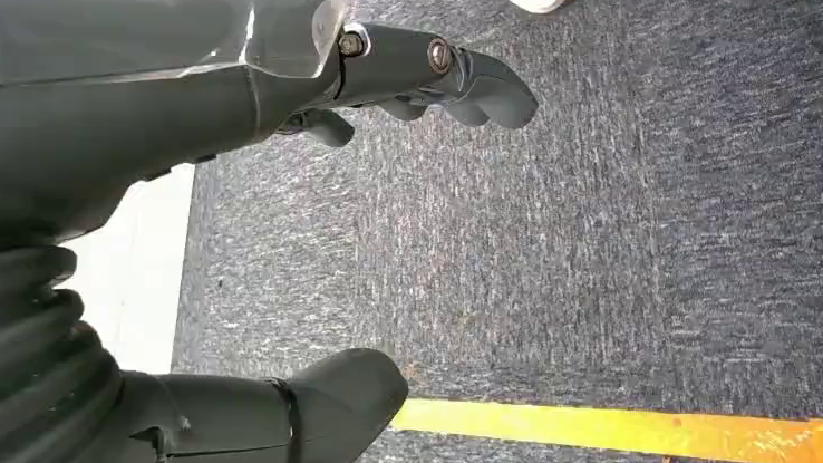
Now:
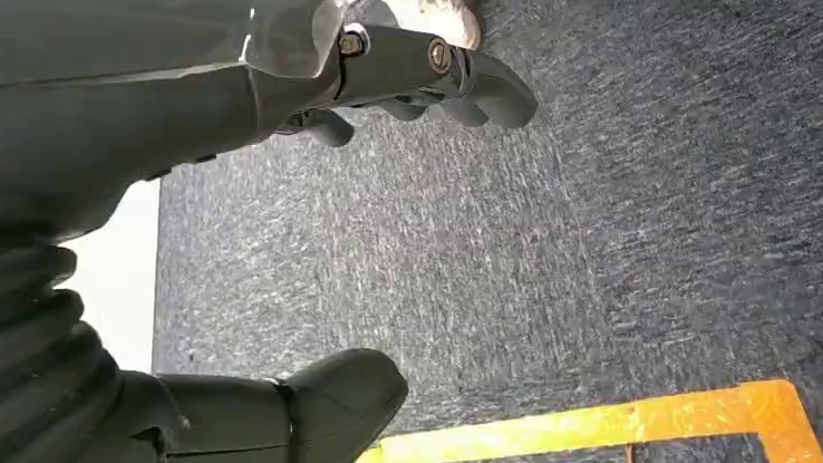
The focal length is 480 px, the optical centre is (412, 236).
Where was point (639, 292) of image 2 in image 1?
[709, 301]
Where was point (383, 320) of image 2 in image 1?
[420, 281]
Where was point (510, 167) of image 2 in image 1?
[583, 141]
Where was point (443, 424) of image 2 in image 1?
[469, 396]
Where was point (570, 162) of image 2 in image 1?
[654, 145]
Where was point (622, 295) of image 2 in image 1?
[689, 300]
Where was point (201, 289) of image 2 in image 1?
[235, 217]
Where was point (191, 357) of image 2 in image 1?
[219, 284]
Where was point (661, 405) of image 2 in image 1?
[712, 423]
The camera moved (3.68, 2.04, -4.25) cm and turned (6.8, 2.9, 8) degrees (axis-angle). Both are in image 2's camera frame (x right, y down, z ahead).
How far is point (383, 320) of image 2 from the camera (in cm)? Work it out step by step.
Same point in image 1: (420, 281)
Lens distortion: small
With the camera's turn undone = (420, 281) rotated by (-6.8, -2.9, -8) degrees = (406, 339)
Shift in x = 406 - 383 = 23 px
Pixels from centre = 406 - 412 = -6 px
Depth = (focal length * move right - pixels from centre * move ahead) / shift = (480 * 3.68 - (-6) * (-4.25)) / 23 = (1766.4 - 25.5) / 23 = 1740.9 / 23 = 75.7 cm
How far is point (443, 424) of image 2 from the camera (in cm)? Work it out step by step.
Same point in image 1: (469, 396)
Lens distortion: small
With the camera's turn undone = (469, 396) rotated by (-6.8, -2.9, -8) degrees = (473, 452)
Shift in x = 473 - 443 = 30 px
Pixels from centre = 473 - 412 = 61 px
Depth = (focal length * move right - pixels from centre * move ahead) / shift = (480 * 3.68 - 61 * (-4.25)) / 30 = (1766.4 - (-259.25)) / 30 = 2025.65 / 30 = 67.5 cm
